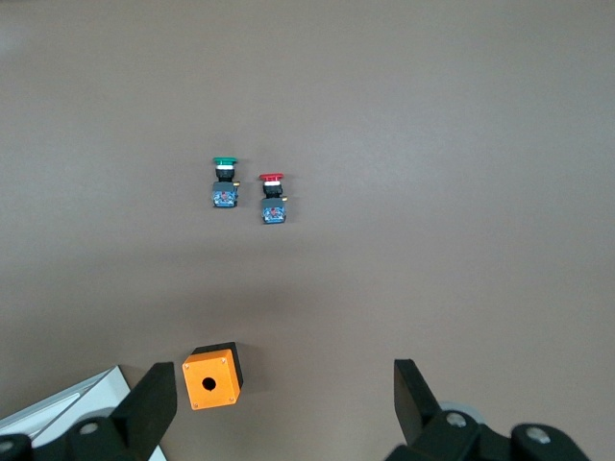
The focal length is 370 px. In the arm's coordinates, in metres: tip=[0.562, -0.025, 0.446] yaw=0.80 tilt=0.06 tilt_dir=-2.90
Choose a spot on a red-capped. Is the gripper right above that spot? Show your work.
Red-capped: pixel (272, 196)
Where the gripper would land: (315, 245)
Gap right in the image ≈ -0.067 m
Gap up in the image ≈ 0.082 m
Image right, in the arm's axes = (cos(yaw), sin(yaw)) = (cos(0.80), sin(0.80)) = (0.697, 0.717)
Image up, in the arm's axes = (-sin(yaw), cos(yaw)) = (-0.717, 0.697)
Move = gap right × image right + gap up × image up = -0.067 × (0.697, 0.717) + 0.082 × (-0.717, 0.697) = (-0.105, 0.009) m
Goal = tip + move = (0.562, -0.025) + (-0.105, 0.009) = (0.457, -0.016) m
Length of the move = √((-0.105)² + 0.009²) = 0.105 m
Lined up (within 0.02 m)? 0.105 ≥ 0.02, so no
